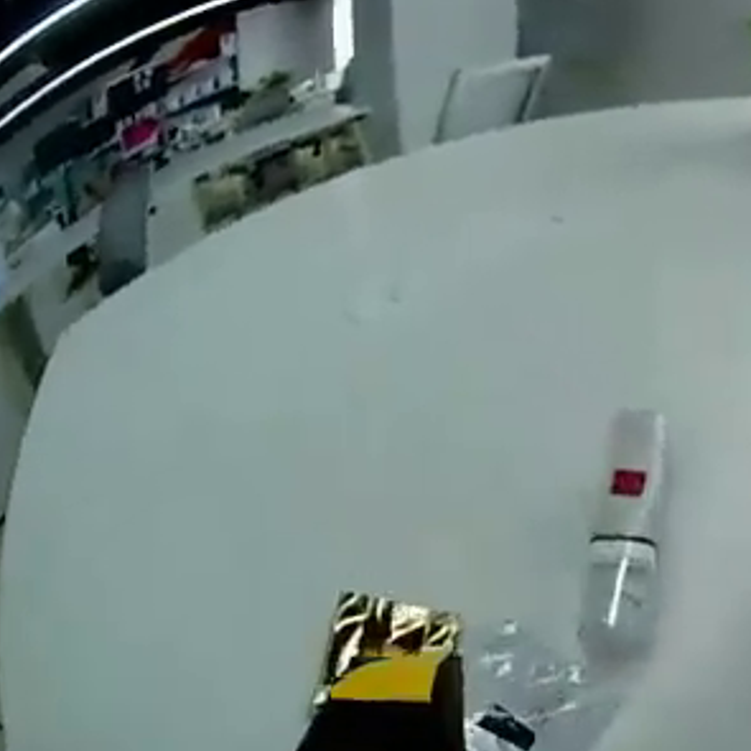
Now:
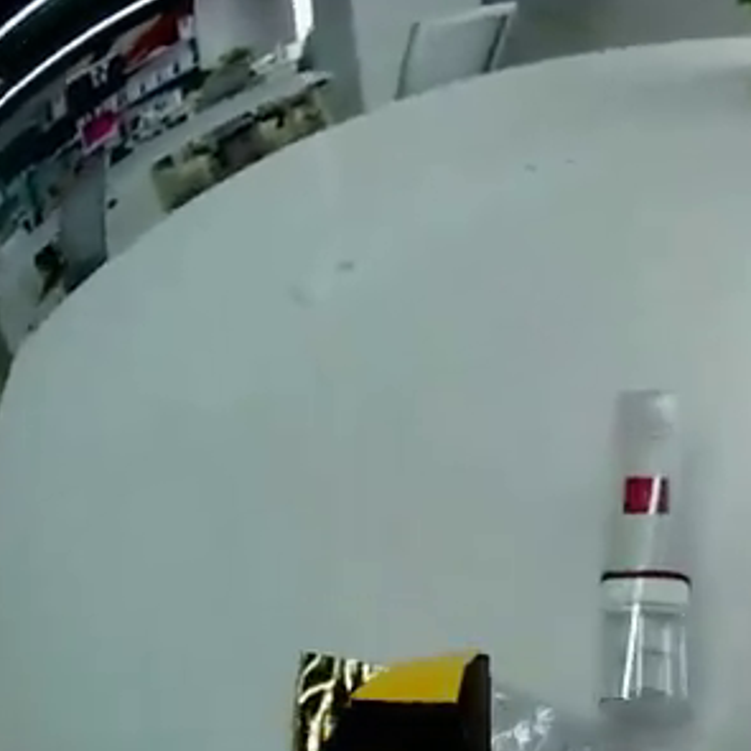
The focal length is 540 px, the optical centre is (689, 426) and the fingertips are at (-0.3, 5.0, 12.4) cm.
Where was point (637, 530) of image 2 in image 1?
[622, 508]
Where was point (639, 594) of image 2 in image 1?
[626, 551]
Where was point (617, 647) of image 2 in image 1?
[604, 586]
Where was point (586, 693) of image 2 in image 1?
[570, 627]
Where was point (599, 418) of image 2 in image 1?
[600, 431]
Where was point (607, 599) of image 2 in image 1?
[595, 555]
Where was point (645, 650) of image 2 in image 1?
[625, 593]
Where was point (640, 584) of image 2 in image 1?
[626, 545]
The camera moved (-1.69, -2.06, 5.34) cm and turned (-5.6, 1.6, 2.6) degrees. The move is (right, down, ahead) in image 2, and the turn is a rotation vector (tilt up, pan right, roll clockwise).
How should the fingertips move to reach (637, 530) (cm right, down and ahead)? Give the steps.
In image 1: (622, 508)
Lens distortion: small
Without the rotation = (622, 508) rotated by (5.6, -1.6, -2.6) degrees = (610, 458)
Disparity in y = 458 - 530 = -72 px
Pixels from centre = 458 - 426 = 32 px
Depth = (focal length · move down - pixels from centre · move ahead) / disparity = (540 · (-2.06) - 32 · 5.34) / (-72) = (-1112.4 - 170.88) / (-72) = -1283.28 / (-72) = 17.8 cm
Right of the camera = (x - centre x) · depth / focal length = (637 - 689) · 17.8 / 540 = -1.7 cm
Down from the camera = (y - centre y) · depth / focal length = (530 - 426) · 17.8 / 540 = 3.4 cm
Offset = (right, down, depth) - fingertips = (-1.7, 3.4, 17.8) - (-0.3, 5.0, 12.4) = (-1.4, -1.6, 5.4) cm
Between the fingers? no
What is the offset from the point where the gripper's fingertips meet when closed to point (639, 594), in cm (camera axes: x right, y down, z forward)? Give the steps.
In image 1: (626, 551)
Lens distortion: small
Without the rotation = (626, 551) rotated by (5.6, -1.6, -2.6) degrees = (616, 500)
Disparity in y = 500 - 594 = -94 px
Pixels from centre = 500 - 426 = 74 px
Depth = (focal length · move down - pixels from centre · move ahead) / disparity = (540 · (-2.06) - 74 · 5.34) / (-94) = (-1112.4 - 395.16) / (-94) = -1507.56 / (-94) = 16.0 cm
Right of the camera ≈ -1.6 cm
Down from the camera ≈ 5.2 cm
Offset = (right, down, depth) - fingertips = (-1.6, 5.2, 16.0) - (-0.3, 5.0, 12.4) = (-1.3, 0.2, 3.6) cm
Between the fingers? no
